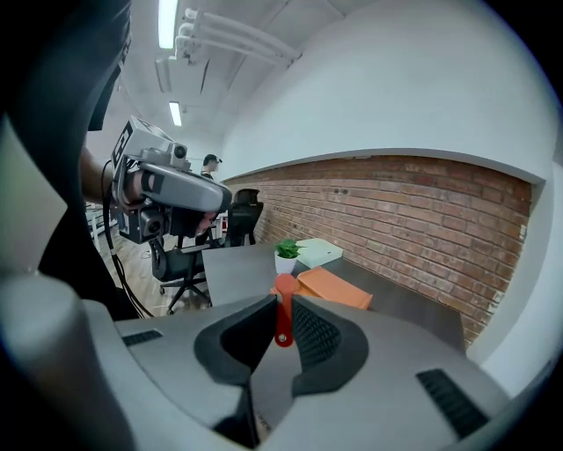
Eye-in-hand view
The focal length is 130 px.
Input: Estimate how far from the lens the small red tag seen at (283, 310) is. Report lengths in metres. Tell me briefly.
Output: Estimated at 0.103 m.
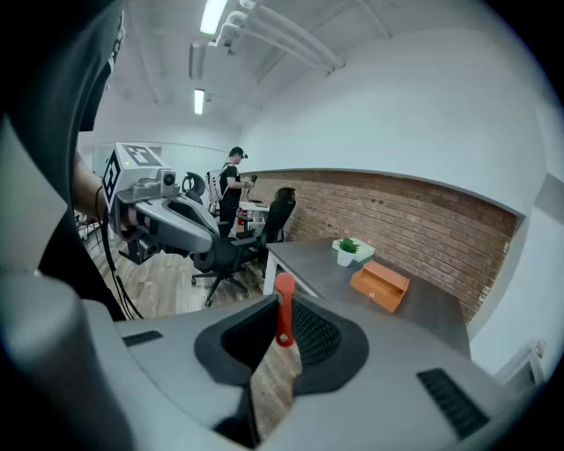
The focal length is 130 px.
Input: Estimate how far from the lens point (351, 200) is. Report lengths in metres. Tell me briefly.
Output: Estimated at 1.218 m.
